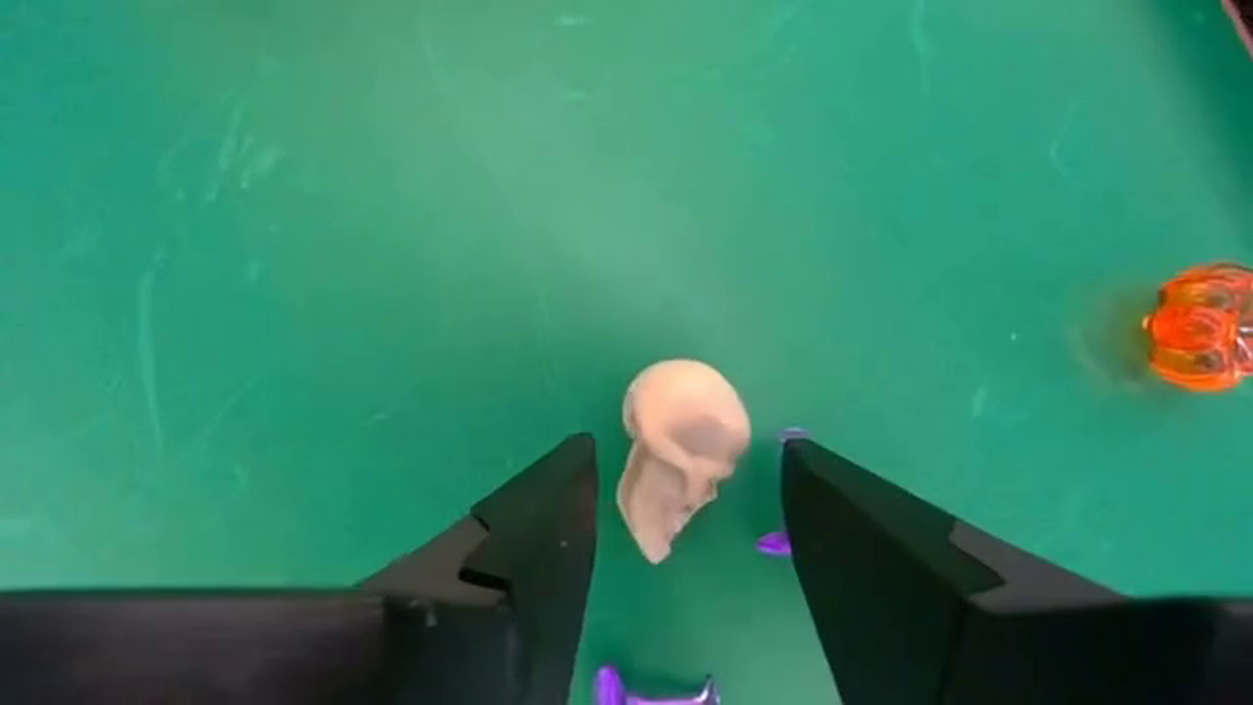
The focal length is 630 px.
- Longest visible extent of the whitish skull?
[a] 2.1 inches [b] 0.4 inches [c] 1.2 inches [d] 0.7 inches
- c
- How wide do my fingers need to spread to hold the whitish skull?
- 0.9 inches
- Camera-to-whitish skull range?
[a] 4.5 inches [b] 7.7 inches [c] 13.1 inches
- a
